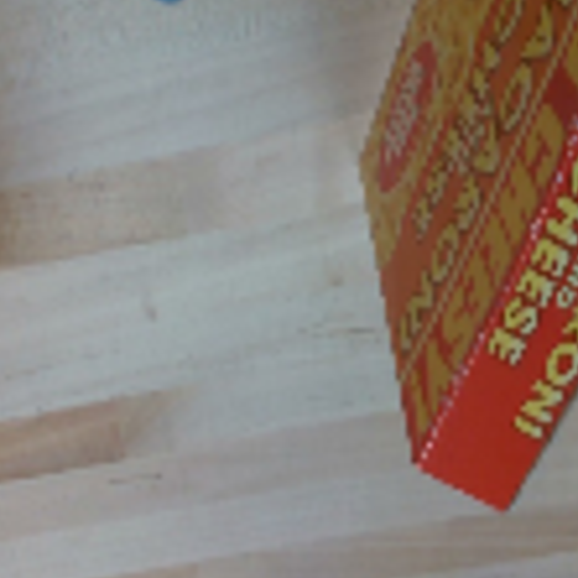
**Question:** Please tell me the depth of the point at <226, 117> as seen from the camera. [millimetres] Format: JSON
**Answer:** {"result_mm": 324}

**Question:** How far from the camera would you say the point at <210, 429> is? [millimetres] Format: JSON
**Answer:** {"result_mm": 396}

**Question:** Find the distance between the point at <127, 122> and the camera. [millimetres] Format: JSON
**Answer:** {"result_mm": 323}

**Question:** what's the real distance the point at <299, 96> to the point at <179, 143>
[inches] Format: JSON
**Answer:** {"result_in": 2.5}

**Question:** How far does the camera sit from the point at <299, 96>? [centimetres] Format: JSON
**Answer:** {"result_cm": 32.1}

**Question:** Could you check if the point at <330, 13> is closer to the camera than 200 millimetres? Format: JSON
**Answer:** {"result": false}

